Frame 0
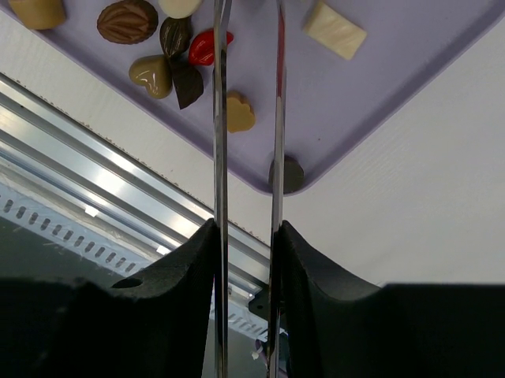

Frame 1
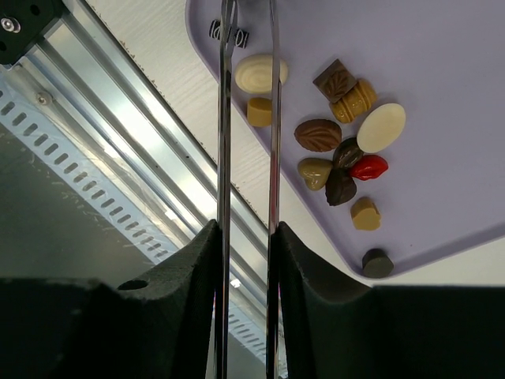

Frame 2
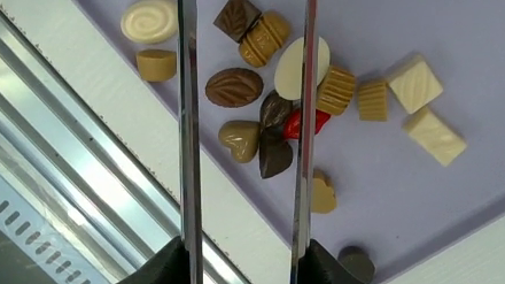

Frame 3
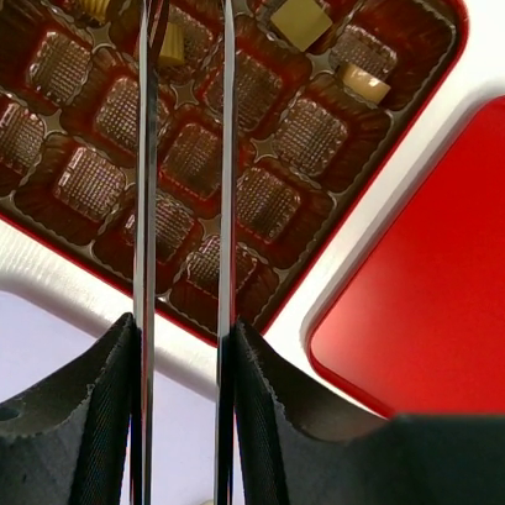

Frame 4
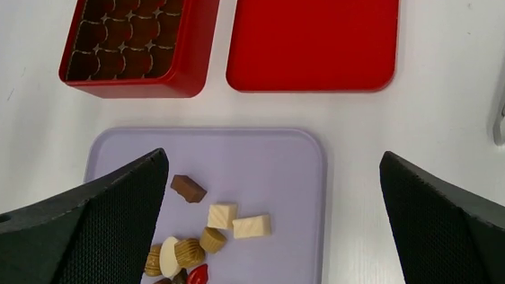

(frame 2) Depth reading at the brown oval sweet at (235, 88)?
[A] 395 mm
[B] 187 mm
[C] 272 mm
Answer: C
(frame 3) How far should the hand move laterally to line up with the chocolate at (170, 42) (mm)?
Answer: Left by 9 mm.
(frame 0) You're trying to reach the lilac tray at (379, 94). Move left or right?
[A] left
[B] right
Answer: B
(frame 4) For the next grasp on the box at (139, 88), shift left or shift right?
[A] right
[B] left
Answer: B
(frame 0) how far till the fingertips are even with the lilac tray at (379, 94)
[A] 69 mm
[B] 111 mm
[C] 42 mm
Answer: B
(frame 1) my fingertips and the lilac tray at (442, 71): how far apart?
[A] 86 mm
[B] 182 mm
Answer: B
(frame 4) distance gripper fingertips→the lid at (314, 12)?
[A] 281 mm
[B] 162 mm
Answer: A
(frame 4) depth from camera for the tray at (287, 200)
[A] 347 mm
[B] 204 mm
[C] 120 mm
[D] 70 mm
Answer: A
